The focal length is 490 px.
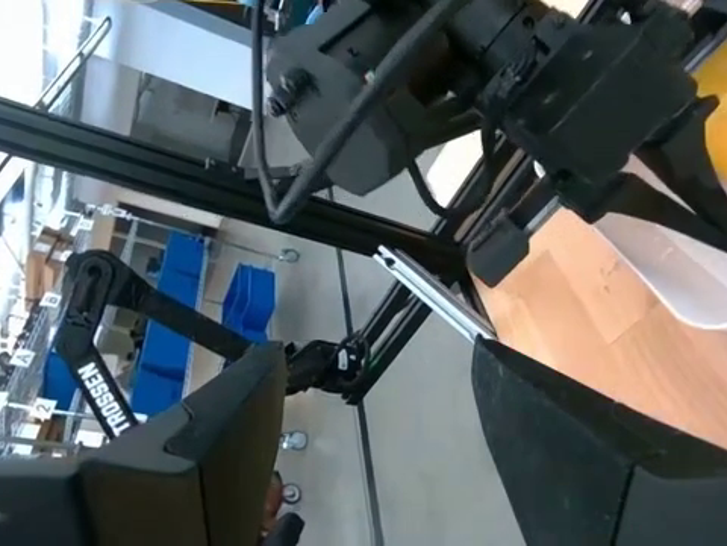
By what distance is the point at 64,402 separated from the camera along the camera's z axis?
2.580 metres

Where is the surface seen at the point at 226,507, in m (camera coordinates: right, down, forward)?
(-0.019, 0.032, 0.065)

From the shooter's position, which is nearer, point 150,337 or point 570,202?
point 570,202

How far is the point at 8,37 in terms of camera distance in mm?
3668

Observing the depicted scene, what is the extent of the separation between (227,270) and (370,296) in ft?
5.921

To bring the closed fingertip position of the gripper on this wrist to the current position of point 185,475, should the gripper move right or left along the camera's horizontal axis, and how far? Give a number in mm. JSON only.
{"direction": "left", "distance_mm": 22}

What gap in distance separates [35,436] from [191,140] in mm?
3484

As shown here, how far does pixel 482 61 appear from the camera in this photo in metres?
0.230

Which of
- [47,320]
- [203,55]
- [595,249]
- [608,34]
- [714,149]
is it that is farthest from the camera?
[203,55]

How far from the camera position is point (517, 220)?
268 millimetres

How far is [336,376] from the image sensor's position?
66.6cm

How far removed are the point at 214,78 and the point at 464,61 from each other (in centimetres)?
510.8

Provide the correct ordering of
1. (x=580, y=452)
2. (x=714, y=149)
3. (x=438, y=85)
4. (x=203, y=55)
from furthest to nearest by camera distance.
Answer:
(x=203, y=55) → (x=714, y=149) → (x=438, y=85) → (x=580, y=452)

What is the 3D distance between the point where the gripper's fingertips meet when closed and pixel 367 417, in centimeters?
244.4

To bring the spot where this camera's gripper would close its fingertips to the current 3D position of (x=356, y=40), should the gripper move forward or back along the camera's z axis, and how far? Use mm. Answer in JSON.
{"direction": "forward", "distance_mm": 102}

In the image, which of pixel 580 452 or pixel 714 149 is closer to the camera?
pixel 580 452

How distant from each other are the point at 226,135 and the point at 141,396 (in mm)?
3267

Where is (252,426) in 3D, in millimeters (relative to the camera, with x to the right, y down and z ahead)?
(-18, 24, 76)

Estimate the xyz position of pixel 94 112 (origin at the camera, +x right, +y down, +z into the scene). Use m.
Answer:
(-2.656, -1.579, 4.640)

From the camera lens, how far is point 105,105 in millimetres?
4639

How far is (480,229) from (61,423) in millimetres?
2835

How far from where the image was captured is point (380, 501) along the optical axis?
84.74 inches

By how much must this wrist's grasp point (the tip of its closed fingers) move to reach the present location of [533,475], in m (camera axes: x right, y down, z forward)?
(0.025, 0.014, -0.028)

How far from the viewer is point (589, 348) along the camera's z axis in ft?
1.254

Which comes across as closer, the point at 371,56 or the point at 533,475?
the point at 533,475

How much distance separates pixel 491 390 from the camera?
3.77 inches

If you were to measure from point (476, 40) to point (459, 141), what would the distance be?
15.78 inches
